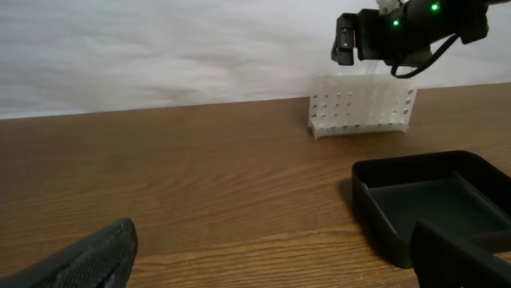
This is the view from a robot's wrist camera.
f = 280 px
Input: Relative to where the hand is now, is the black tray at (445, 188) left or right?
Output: That's right.
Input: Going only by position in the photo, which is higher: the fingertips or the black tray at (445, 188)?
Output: In the photo, the black tray at (445, 188) appears higher than the fingertips.
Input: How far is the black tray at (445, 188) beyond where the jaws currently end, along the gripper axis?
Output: 0.240 metres forward.
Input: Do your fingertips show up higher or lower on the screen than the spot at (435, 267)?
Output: In the image, the fingertips appear higher than the spot at (435, 267).
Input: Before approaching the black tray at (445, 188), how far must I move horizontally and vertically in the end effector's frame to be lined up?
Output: It's 0.229 metres right and 0.161 metres down.
